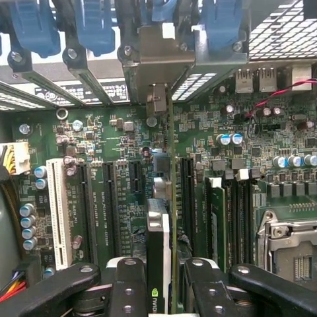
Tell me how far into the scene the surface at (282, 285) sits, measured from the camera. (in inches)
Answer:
approximately 3.5 in
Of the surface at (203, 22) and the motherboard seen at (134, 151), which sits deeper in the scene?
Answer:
the motherboard seen at (134, 151)
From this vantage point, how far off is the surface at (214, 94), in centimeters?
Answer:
approximately 20.7 cm
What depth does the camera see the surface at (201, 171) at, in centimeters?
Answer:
approximately 21.2 cm
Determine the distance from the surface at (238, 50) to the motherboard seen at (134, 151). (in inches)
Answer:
approximately 4.9 in
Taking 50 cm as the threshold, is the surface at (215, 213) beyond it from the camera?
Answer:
no
